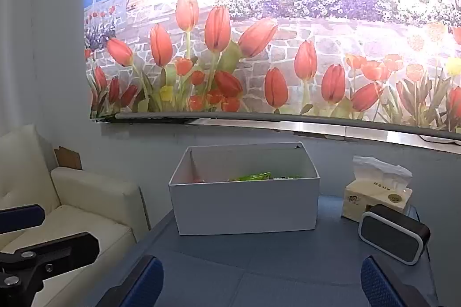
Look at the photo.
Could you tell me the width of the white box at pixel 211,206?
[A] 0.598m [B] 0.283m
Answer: [B] 0.283m
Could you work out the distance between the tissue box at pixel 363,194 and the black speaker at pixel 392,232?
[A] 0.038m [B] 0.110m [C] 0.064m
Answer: [B] 0.110m
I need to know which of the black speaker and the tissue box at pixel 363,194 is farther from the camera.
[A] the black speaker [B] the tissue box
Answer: [B] the tissue box
